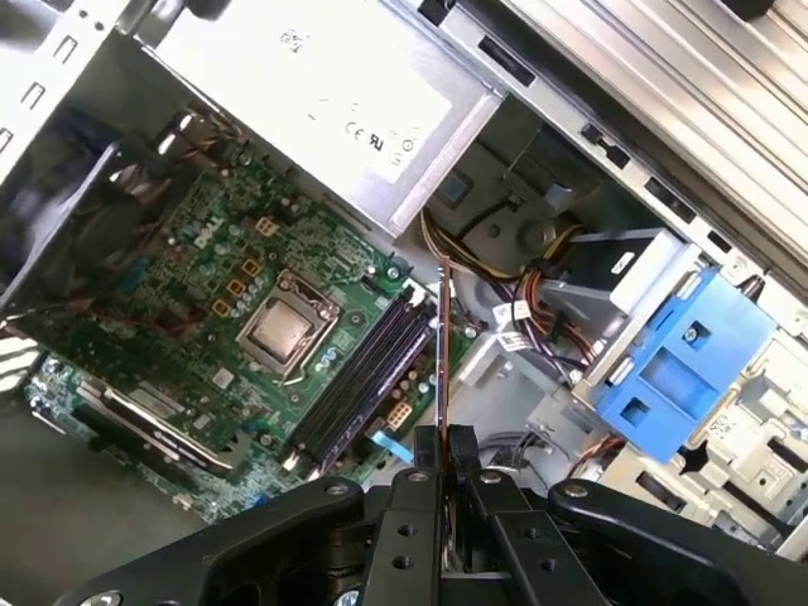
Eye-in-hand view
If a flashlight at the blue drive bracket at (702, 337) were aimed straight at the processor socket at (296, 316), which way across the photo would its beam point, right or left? left
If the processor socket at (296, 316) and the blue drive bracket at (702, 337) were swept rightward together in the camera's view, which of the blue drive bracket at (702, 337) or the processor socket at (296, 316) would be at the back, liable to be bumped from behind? the processor socket
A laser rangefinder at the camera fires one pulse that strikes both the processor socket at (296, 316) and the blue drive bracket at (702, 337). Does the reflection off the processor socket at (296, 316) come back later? yes
